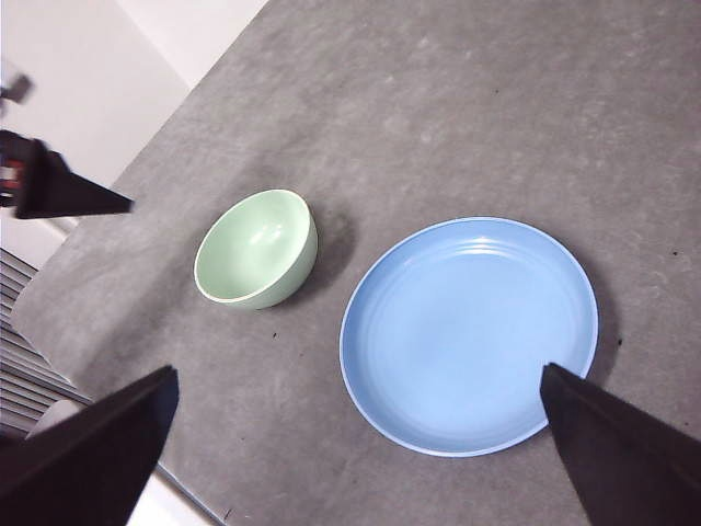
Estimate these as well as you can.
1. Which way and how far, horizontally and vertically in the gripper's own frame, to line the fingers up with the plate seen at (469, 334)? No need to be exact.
Right by 9 cm, then down by 13 cm
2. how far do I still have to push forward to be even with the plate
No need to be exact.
24 cm
